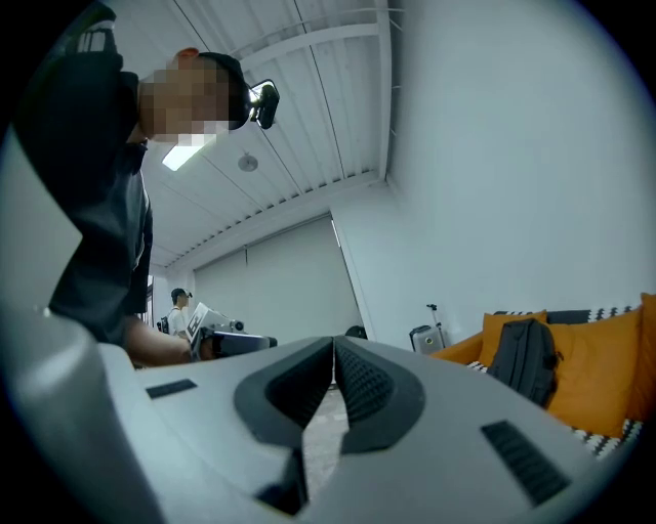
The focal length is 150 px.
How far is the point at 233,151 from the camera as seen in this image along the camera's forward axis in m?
1.35

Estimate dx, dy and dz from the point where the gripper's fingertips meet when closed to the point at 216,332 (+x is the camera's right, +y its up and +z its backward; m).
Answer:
(-0.173, -0.057, -0.091)

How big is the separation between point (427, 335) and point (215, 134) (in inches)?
116.27

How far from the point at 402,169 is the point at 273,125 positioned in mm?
1565

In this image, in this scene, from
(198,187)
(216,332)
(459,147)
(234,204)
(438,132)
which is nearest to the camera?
(216,332)

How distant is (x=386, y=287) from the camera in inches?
71.59

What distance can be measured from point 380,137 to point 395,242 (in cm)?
128.7

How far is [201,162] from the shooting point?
128.2 cm

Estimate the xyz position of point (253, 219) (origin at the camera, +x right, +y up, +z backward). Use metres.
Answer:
(-1.330, 0.709, -2.409)

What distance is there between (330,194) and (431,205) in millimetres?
1381

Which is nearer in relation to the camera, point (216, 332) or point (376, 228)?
point (216, 332)

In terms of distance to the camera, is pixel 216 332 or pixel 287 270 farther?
pixel 287 270

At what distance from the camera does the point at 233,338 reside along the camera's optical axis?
18.5cm

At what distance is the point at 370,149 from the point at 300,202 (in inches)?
49.41

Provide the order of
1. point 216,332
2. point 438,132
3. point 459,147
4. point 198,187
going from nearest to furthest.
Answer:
point 216,332 → point 459,147 → point 438,132 → point 198,187

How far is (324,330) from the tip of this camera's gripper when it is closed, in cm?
213.7

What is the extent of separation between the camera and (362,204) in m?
2.16

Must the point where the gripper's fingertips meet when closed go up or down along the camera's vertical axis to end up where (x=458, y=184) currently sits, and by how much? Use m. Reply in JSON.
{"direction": "up", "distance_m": 0.644}

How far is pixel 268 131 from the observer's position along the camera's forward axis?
1.28m

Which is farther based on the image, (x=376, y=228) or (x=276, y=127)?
(x=376, y=228)

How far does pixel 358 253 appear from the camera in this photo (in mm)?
1998

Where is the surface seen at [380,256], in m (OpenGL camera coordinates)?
(0.610, 0.066, -1.925)

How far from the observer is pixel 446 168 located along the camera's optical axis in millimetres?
986

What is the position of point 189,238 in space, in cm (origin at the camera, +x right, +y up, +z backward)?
(-277.5, 43.7, -236.4)

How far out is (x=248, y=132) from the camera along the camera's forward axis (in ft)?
3.98

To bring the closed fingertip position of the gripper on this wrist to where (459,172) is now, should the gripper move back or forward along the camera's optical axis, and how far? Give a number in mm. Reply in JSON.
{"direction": "forward", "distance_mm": 761}

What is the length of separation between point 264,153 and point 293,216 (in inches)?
41.27
